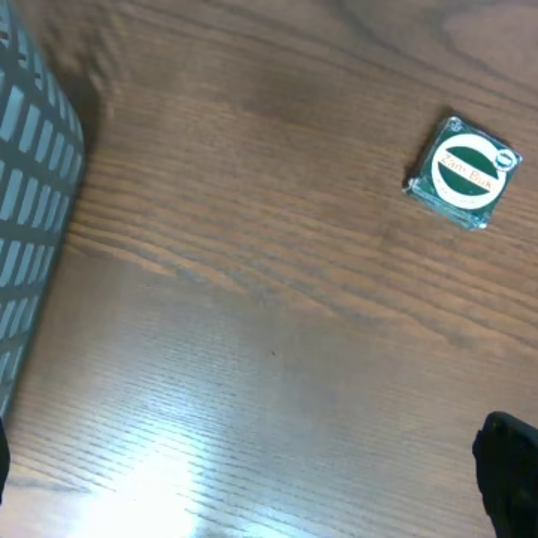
Query: Is a finger opening of 10 centimeters too small for the green-and-white round label?
[A] Yes [B] No
Result: [B]
Query: Which way does the green-and-white round label need to move, left or right, to be horizontally centred in the photo?
[A] left [B] right
Result: [A]
